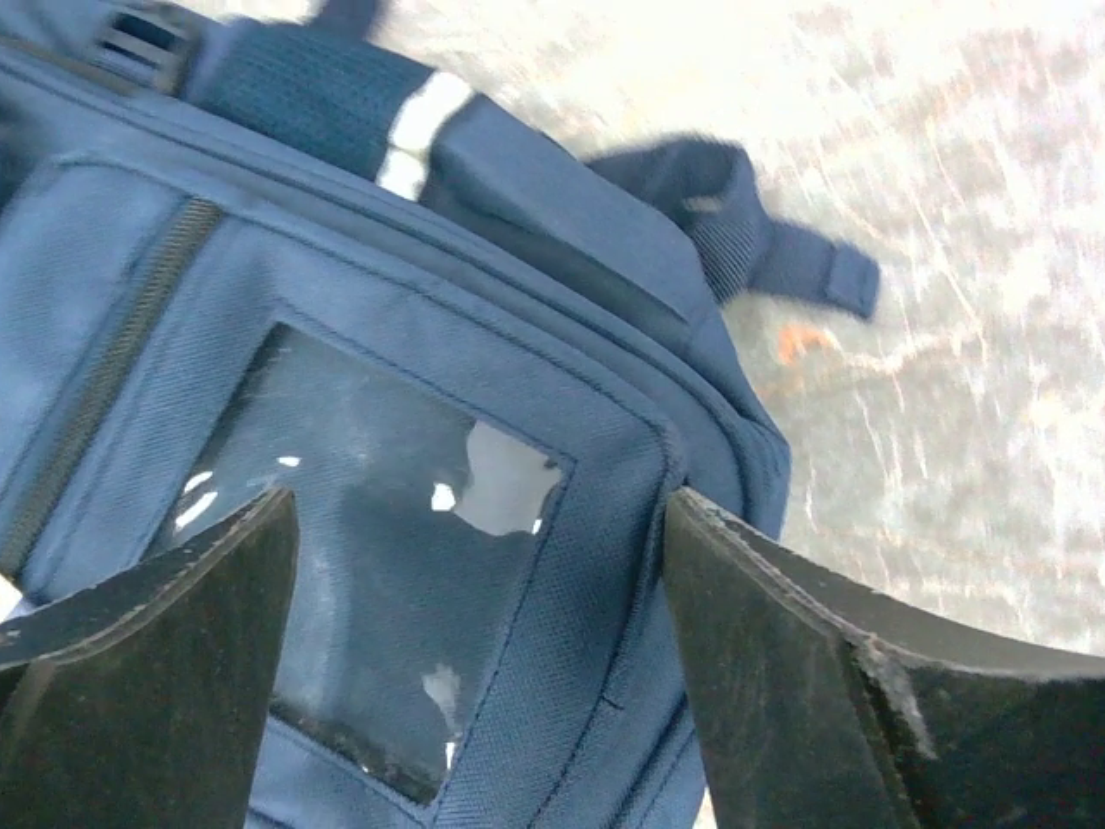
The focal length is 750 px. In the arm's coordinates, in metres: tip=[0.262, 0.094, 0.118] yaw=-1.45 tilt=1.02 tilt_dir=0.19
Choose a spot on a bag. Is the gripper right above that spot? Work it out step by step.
Bag: pixel (211, 268)
Spot straight below the gripper: (484, 502)
Gap right in the picture ≈ -0.060 m
Gap up in the picture ≈ 0.052 m
Picture right, in the arm's axes = (cos(yaw), sin(yaw)) = (cos(-1.45), sin(-1.45)) = (0.121, -0.993)
Picture up, in the arm's axes = (-sin(yaw), cos(yaw)) = (0.993, 0.121)
Move = gap right × picture right + gap up × picture up = -0.060 × (0.121, -0.993) + 0.052 × (0.993, 0.121) = (0.044, 0.066) m
New position = tip + move = (0.262, 0.094) + (0.044, 0.066) = (0.306, 0.160) m
Distance to move = √(0.044² + 0.066²) = 0.079 m
Lined up (within 0.02 m)? 0.079 ≥ 0.02, so no
